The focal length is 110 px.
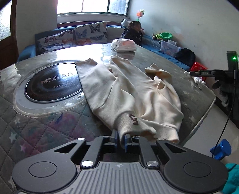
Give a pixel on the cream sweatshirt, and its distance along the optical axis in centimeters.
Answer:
(126, 92), 22.6 centimeters

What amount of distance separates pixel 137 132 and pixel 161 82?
171 millimetres

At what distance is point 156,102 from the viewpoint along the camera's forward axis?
0.230m

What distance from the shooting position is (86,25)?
4.811ft

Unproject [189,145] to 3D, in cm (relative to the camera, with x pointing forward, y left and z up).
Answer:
(97.9, -75.4, -43.8)

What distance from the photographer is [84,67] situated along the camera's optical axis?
357 mm

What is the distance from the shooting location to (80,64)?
1.230ft

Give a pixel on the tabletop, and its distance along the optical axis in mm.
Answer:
(149,60), 523 mm

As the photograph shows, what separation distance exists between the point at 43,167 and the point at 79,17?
284.1 cm

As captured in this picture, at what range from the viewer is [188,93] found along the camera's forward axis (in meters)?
0.349

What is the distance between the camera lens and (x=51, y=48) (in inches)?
47.98

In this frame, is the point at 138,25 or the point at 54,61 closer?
the point at 54,61

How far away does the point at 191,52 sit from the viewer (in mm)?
1587

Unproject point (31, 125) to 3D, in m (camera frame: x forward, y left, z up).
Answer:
(0.172, 0.183, -0.043)

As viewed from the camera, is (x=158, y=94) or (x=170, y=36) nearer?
(x=158, y=94)

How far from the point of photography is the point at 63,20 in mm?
1648

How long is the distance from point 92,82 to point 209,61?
7.229 feet

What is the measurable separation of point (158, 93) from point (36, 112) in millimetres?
292

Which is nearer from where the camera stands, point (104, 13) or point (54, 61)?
point (54, 61)
